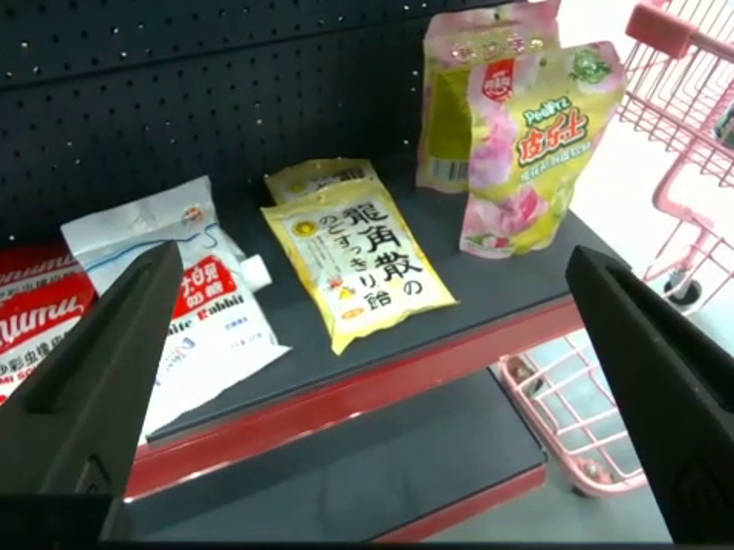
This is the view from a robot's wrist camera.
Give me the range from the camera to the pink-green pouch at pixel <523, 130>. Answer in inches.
18.2 inches.

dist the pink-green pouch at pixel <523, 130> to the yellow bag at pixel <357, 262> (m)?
Roughly 0.194 metres in a straight line.

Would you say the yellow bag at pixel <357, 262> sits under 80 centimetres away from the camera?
Yep.

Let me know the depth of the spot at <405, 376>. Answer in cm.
Roughly 47.3 centimetres.

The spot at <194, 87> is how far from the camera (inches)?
The spot at <194, 87> sits about 19.7 inches away.

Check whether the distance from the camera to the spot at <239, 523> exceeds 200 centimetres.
Nope.

